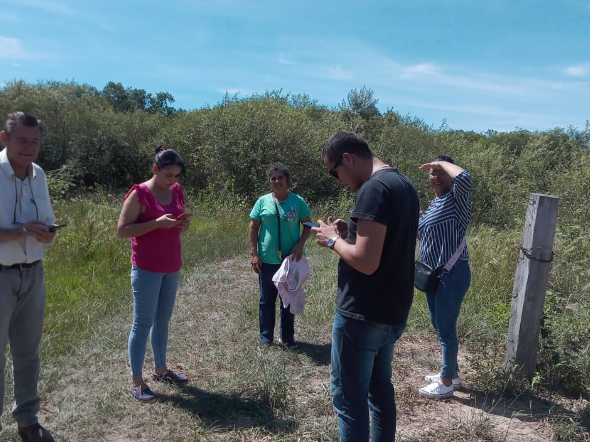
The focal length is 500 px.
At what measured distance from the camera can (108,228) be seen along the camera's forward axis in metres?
8.04

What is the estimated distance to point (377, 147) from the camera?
17865 millimetres

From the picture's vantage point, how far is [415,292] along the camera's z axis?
6.34m

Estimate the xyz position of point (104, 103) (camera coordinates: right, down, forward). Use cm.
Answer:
(-920, -570, 2380)

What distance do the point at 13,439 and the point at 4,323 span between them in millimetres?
879

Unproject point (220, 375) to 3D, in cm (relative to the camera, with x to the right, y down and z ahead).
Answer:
(-60, 124, 398)

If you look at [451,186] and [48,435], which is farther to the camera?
[451,186]

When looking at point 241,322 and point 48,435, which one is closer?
point 48,435

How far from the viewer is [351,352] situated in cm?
243

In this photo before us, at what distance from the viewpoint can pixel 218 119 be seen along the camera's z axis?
16848 millimetres

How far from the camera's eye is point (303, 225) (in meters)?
4.70

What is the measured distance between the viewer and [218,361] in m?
4.26

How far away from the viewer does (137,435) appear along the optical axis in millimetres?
3160

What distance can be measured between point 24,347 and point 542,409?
3499 mm

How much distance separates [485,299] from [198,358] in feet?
10.7

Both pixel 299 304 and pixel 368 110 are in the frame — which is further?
pixel 368 110

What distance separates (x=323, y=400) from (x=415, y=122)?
18468 mm

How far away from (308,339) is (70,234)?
4.46 meters

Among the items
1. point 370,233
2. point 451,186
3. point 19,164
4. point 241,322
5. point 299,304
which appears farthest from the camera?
point 241,322

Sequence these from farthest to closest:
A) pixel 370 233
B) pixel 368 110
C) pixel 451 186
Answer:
pixel 368 110, pixel 451 186, pixel 370 233

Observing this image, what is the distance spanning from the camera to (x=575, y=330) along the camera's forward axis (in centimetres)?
433

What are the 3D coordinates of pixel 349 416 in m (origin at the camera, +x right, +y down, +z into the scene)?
(0.27, 0.97, 2.49)

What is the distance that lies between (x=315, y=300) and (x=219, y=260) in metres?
2.86
